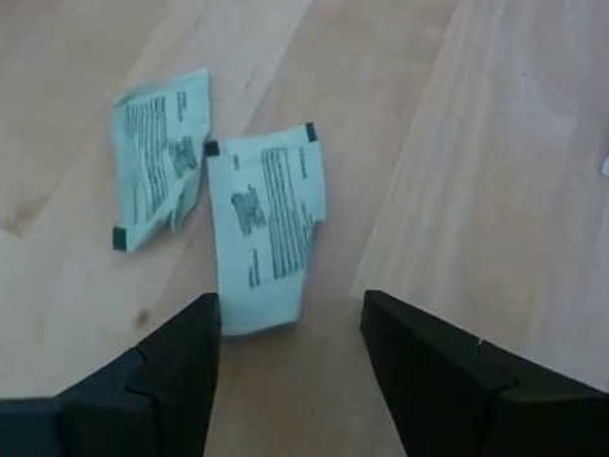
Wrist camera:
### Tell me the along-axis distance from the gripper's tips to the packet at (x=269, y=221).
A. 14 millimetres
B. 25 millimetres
A. 14 millimetres

